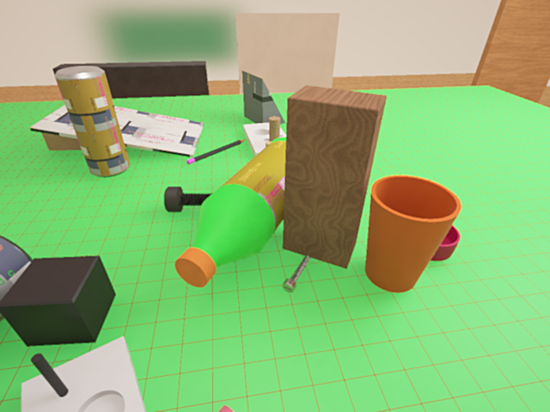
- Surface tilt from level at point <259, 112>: 90°
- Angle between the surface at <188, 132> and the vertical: 78°
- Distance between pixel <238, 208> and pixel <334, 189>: 3 in
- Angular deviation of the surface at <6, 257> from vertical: 36°
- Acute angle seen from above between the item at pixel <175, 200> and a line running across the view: 0°
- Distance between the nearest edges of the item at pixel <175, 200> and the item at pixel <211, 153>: 4 in
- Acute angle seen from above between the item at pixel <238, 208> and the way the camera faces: 24°
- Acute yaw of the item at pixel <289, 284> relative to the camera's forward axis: 28°
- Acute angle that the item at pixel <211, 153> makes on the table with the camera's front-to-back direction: 42°
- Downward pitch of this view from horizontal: 35°
